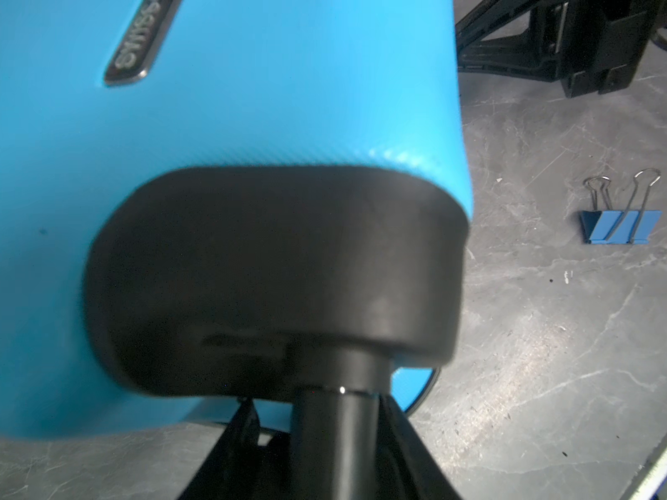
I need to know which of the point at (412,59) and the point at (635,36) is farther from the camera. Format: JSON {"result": "point at (635,36)"}
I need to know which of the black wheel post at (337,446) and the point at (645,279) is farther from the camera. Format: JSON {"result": "point at (645,279)"}
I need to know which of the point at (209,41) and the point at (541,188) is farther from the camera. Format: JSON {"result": "point at (541,188)"}
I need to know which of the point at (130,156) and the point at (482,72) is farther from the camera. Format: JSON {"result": "point at (482,72)"}
